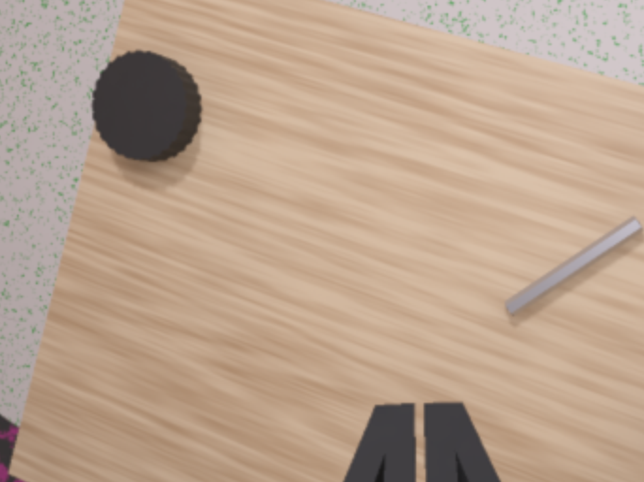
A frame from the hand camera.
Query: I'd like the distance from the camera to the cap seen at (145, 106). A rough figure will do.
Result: About 0.42 m.
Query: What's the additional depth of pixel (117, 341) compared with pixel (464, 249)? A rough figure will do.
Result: About 0.08 m.
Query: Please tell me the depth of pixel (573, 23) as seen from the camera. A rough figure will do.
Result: About 0.35 m.
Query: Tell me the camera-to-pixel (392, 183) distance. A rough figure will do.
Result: About 0.38 m.
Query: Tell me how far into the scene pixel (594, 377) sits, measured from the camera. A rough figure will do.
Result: About 0.35 m.
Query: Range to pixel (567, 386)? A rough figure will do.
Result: About 0.35 m.
